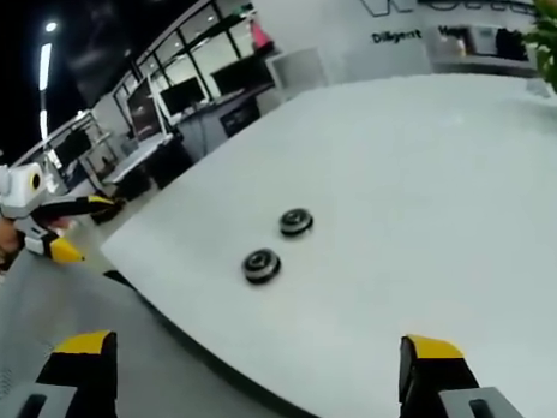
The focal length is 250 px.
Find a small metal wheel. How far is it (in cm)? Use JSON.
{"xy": [262, 266], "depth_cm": 26.9}
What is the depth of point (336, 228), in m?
0.302
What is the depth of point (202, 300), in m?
0.290
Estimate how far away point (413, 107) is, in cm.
53.1
